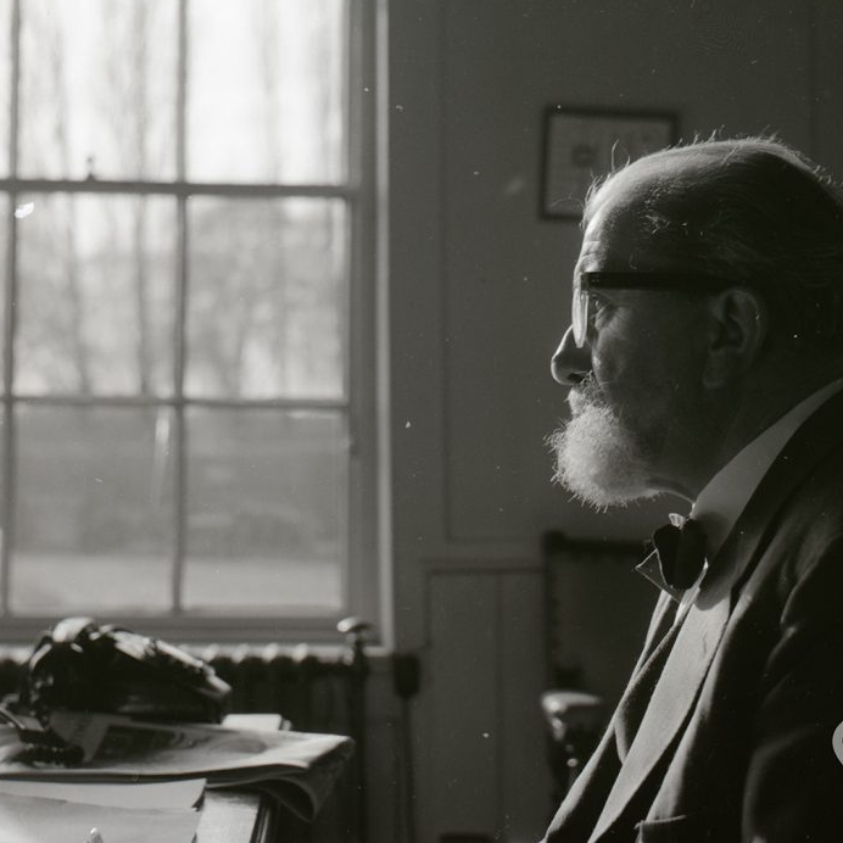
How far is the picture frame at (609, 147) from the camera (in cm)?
212.3
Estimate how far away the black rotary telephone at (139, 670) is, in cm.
129.0
